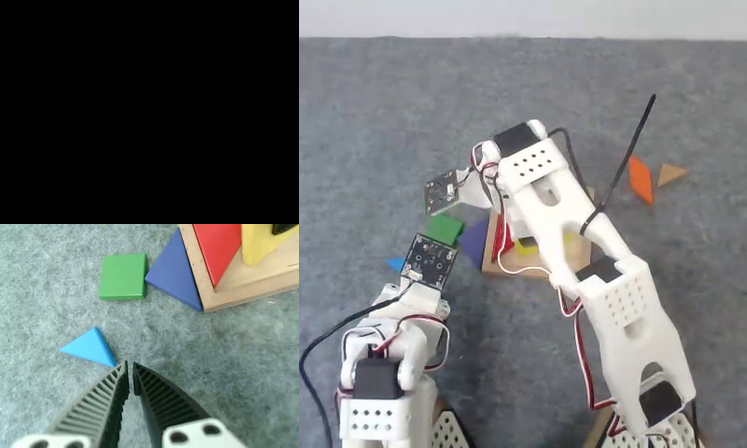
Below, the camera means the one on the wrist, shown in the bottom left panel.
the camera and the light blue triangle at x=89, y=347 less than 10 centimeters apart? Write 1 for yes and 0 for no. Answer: 0
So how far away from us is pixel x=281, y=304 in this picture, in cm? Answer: It's roughly 14.5 centimeters from the lens.
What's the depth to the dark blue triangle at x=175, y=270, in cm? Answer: Maybe 15.5 centimeters.
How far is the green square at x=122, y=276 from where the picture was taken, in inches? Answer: About 6.4 inches.
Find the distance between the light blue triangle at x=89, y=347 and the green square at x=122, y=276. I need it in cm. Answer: roughly 6.0 centimeters
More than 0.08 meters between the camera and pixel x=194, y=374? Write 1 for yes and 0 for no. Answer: 1
